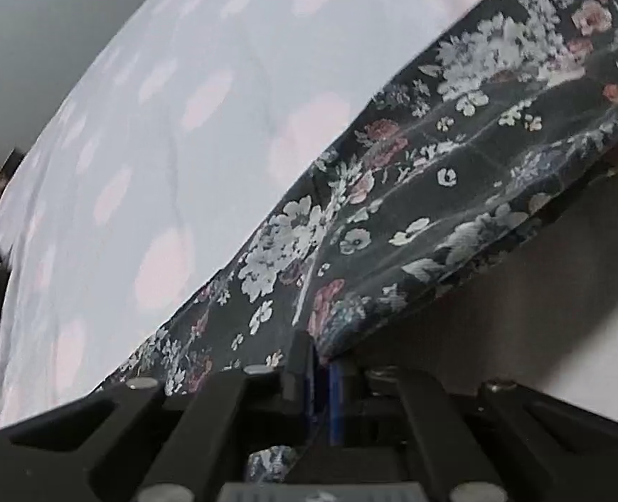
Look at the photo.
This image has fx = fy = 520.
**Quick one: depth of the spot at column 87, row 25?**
61.3 inches.

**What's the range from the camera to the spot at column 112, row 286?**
18.6 inches.

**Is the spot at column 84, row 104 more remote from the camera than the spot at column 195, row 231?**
Yes.

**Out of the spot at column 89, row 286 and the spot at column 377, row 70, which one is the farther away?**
The spot at column 89, row 286.

